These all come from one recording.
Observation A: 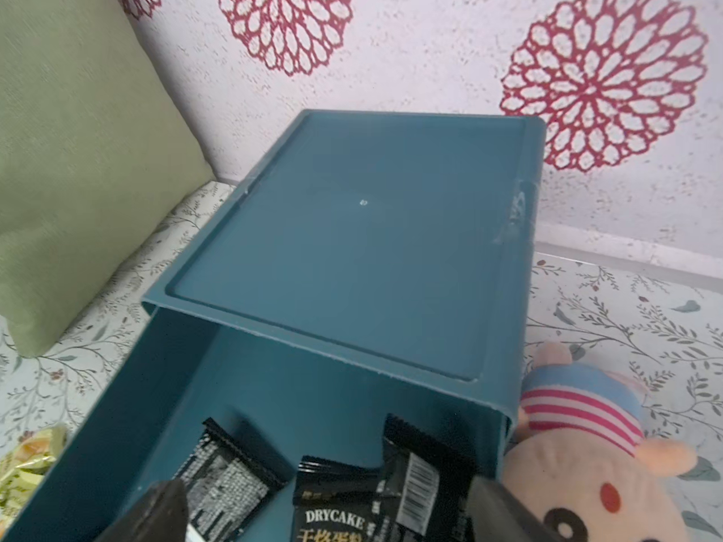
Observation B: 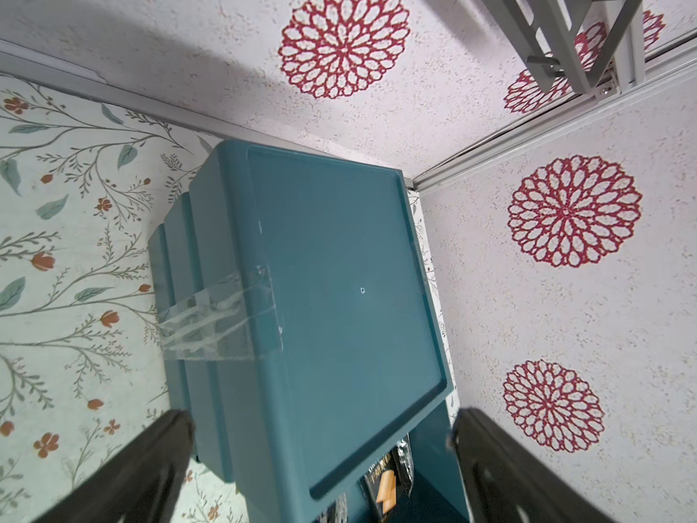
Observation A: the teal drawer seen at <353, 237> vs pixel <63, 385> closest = the teal drawer seen at <353, 237>
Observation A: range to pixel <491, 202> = 22.5 centimetres
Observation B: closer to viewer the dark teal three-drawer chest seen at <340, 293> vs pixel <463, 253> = the dark teal three-drawer chest seen at <340, 293>
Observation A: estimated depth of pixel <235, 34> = 54.7 centimetres
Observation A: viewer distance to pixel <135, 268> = 56.4 centimetres
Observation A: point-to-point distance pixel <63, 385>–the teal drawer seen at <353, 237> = 44.7 centimetres
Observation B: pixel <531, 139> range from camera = 64.5 centimetres
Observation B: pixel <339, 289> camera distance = 20.6 centimetres
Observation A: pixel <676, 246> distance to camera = 48.6 centimetres
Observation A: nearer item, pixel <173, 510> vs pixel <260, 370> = pixel <173, 510>
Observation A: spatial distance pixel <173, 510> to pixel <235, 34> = 61.1 centimetres
